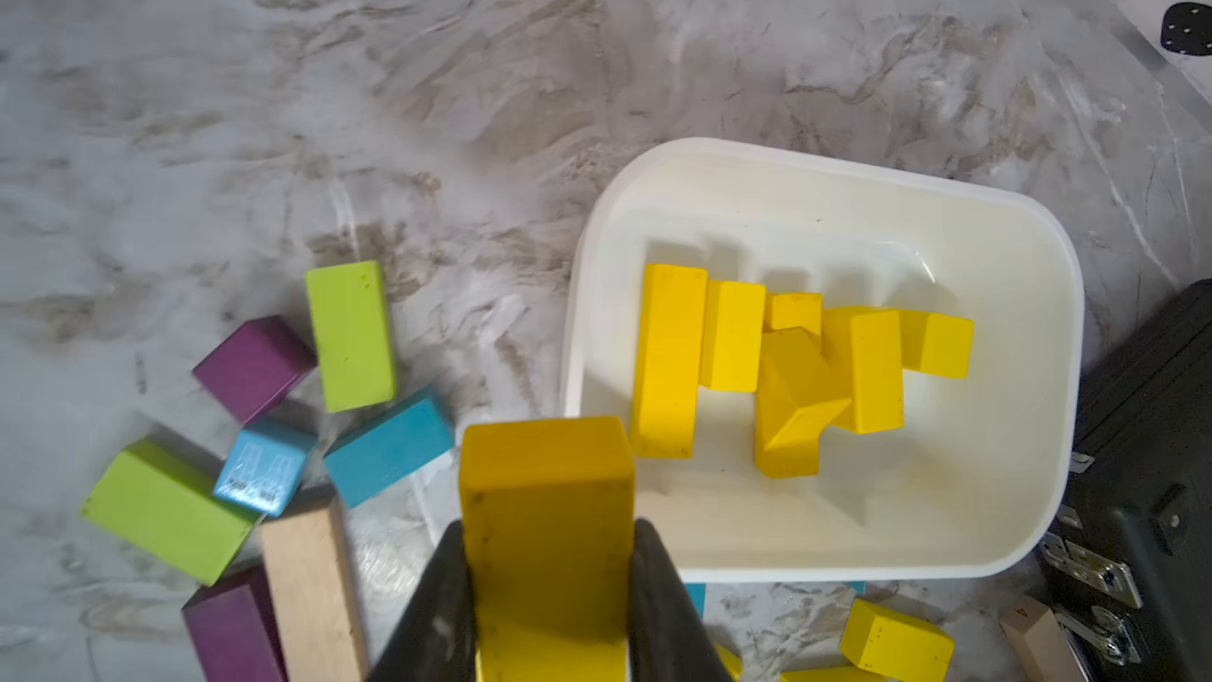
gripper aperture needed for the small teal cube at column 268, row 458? I'd estimate 1.2 inches.
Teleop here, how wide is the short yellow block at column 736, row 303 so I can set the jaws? Approximately 1.1 inches.
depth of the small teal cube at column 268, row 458 The depth is 7.8 inches.
